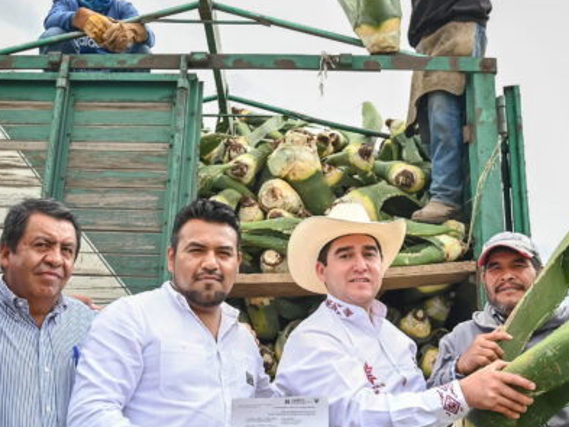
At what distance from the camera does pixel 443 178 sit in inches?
201

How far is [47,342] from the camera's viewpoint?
2.42 m

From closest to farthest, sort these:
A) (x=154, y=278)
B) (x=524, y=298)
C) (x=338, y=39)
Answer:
(x=524, y=298) < (x=154, y=278) < (x=338, y=39)

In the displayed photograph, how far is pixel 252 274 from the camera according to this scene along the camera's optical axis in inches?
183

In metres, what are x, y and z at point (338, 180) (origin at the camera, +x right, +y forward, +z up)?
(0.45, 5.69, 0.29)

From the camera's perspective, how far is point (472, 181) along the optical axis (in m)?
4.79

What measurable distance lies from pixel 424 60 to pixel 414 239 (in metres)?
1.34

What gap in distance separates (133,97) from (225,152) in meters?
1.21

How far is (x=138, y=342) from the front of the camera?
7.77 feet

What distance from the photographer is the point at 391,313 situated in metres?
5.05

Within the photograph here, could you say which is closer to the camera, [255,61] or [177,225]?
[177,225]

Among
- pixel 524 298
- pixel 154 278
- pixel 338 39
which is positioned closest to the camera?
pixel 524 298

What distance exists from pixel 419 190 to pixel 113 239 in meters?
2.47

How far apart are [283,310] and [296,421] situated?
9.65ft

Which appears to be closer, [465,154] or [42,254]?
[42,254]

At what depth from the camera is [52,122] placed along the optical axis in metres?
4.88

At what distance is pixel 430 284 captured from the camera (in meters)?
4.63

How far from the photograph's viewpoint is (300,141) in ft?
19.4

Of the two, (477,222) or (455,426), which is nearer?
(455,426)

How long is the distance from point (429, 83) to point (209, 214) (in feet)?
10.2

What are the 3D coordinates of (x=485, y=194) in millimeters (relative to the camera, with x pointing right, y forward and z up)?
(1398, 4704, 134)

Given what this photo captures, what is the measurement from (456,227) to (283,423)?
3.00 metres

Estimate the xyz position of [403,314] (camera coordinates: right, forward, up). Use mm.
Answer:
(892, 5088, -761)
